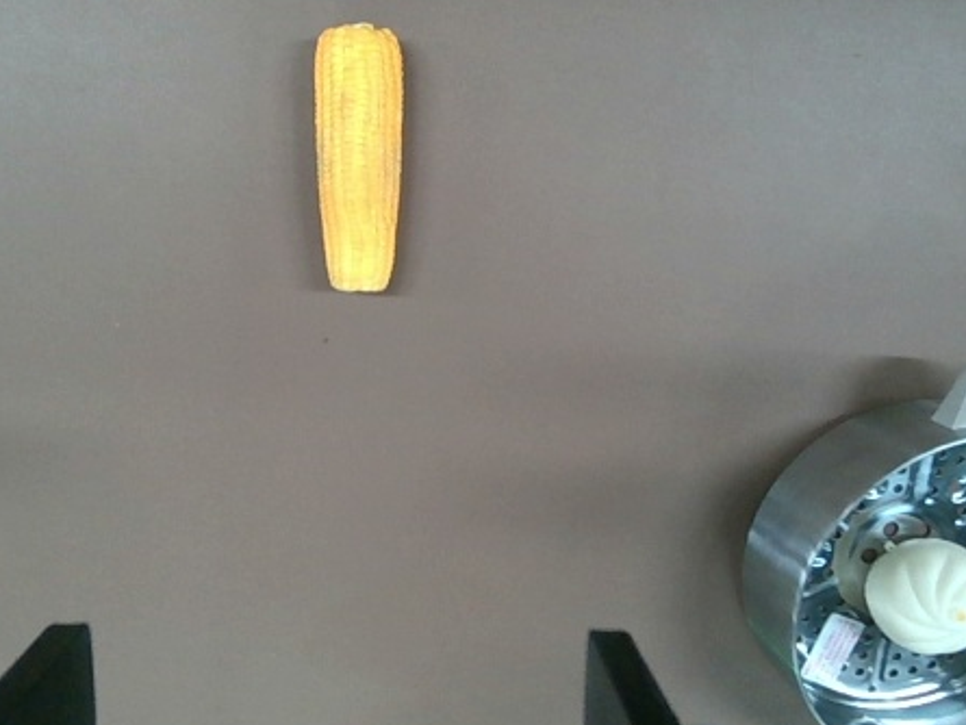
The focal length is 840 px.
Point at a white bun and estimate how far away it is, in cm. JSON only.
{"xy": [928, 595], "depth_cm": 55.0}
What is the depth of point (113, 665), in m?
0.59
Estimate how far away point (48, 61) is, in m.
0.51
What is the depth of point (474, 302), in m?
0.55
